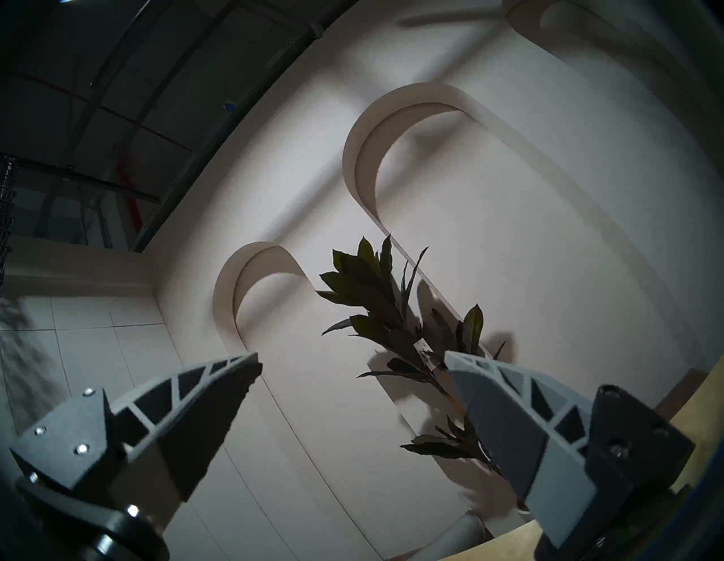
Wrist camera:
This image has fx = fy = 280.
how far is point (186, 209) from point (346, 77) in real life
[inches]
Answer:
60.3
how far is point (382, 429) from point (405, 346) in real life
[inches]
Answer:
28.4
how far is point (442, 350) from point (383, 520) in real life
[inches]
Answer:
47.3
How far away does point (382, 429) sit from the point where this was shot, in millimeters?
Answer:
1501
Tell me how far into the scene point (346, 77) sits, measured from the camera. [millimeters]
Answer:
1566
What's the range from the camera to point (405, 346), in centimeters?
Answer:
107.9
